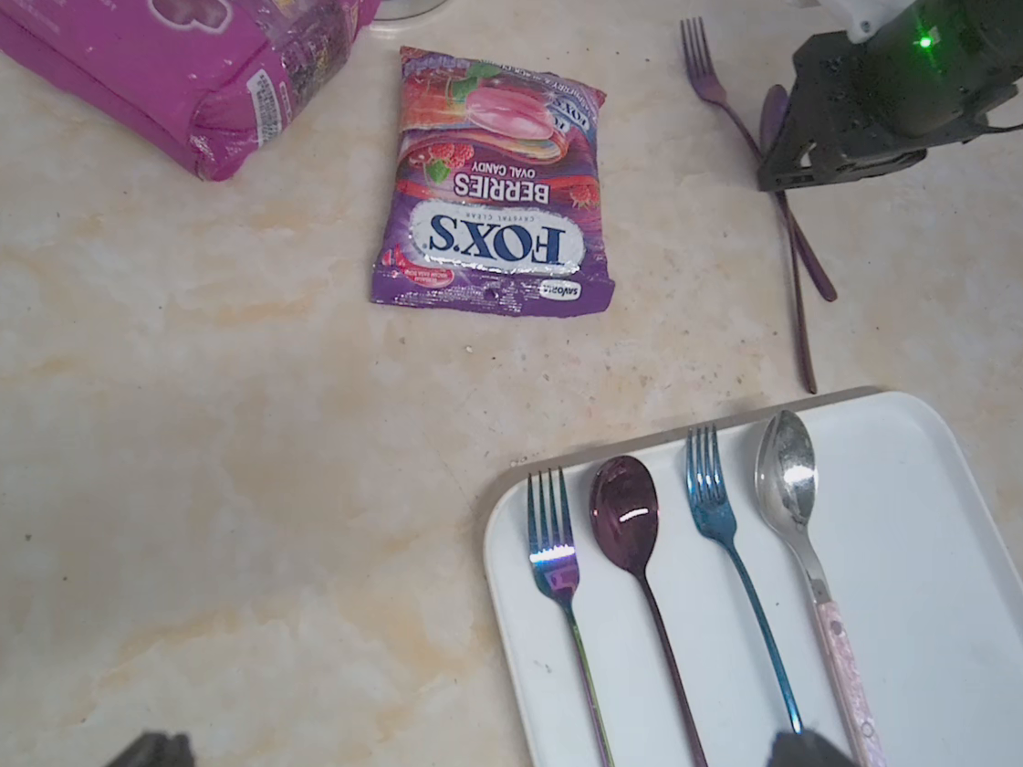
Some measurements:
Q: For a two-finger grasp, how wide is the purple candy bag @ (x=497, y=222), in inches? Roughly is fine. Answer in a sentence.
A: The purple candy bag @ (x=497, y=222) is approximately 4 in in width.
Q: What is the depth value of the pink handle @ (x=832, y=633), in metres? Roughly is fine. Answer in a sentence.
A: The estimated depth of the pink handle @ (x=832, y=633) from the camera is 0.31 m.
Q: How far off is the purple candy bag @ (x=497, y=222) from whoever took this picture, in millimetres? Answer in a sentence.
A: The estimated depth of the purple candy bag @ (x=497, y=222) from the camera is 324 mm.
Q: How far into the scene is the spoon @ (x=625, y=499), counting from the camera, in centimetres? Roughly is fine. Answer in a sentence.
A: The spoon @ (x=625, y=499) sits 30 cm from the camera.
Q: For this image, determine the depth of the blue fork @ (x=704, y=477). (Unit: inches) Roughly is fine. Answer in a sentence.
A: The camera sees the blue fork @ (x=704, y=477) at a depth of 13 in.
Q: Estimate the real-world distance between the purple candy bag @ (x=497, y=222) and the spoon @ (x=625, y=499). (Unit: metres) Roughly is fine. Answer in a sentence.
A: The real-world distance between the purple candy bag @ (x=497, y=222) and the spoon @ (x=625, y=499) is approximately 0.15 m.
